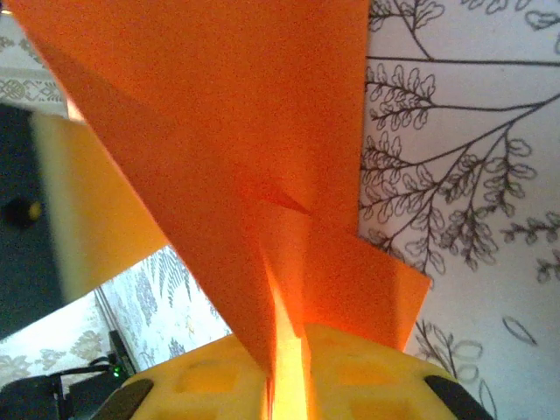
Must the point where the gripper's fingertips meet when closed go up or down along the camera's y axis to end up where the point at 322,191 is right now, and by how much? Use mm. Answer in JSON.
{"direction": "up", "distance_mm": 40}

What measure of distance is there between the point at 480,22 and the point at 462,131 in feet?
0.059

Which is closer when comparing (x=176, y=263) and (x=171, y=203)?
(x=171, y=203)

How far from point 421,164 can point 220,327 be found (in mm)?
135

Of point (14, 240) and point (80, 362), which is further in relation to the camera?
point (80, 362)

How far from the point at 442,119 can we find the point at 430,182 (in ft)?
0.040

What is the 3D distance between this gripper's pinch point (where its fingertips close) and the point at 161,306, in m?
0.194

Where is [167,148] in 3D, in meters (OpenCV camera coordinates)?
(-0.025, -0.013, 0.073)

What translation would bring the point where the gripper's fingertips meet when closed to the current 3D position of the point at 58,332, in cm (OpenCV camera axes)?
(-43.8, 20.4, 56.5)

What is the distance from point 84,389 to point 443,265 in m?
0.456

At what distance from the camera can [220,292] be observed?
0.248 feet

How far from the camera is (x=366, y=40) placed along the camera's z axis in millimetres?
74

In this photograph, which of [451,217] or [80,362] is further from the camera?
[80,362]

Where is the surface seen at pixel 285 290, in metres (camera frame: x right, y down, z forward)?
(0.001, 0.021, 0.088)

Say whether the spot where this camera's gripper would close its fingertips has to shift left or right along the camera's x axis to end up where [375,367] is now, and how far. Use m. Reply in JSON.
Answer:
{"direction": "right", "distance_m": 0.018}

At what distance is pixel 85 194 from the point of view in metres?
0.064

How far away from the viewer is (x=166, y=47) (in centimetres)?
7.1

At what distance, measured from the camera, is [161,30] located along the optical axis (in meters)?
0.069

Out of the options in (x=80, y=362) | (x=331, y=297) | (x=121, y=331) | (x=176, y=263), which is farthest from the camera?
(x=80, y=362)

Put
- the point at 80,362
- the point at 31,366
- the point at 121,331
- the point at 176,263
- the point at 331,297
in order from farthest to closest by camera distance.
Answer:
1. the point at 80,362
2. the point at 31,366
3. the point at 121,331
4. the point at 176,263
5. the point at 331,297

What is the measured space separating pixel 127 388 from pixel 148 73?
2.40 inches

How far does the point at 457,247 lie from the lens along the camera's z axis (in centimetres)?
6.6

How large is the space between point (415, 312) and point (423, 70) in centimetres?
5.1

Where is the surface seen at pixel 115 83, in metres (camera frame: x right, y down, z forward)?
(-0.033, -0.025, 0.068)

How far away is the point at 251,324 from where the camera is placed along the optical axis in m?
0.079

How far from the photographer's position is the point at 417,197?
0.233 feet

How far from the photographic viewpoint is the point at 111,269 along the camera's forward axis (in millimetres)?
67
